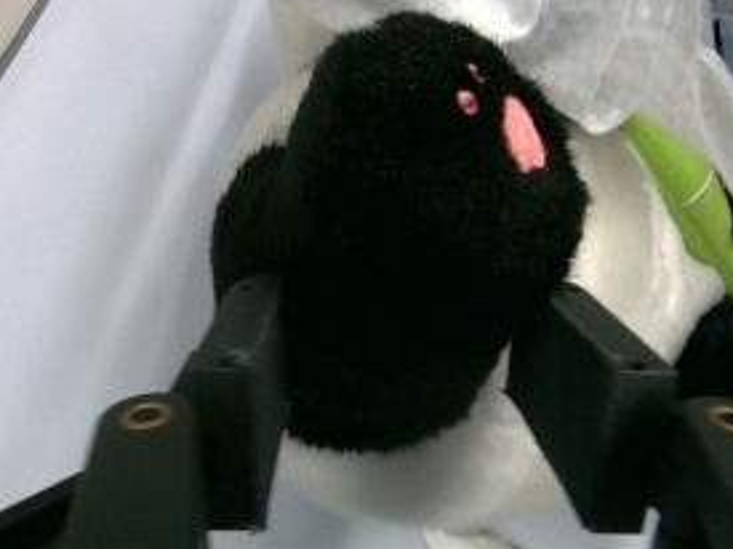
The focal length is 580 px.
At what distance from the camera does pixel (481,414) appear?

12.0 cm.

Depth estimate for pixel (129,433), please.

6.3 cm.

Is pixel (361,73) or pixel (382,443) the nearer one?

Pixel (361,73).

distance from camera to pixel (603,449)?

7.4 cm.

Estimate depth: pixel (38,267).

21.3 cm.

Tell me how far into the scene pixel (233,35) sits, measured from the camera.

27.0 cm.

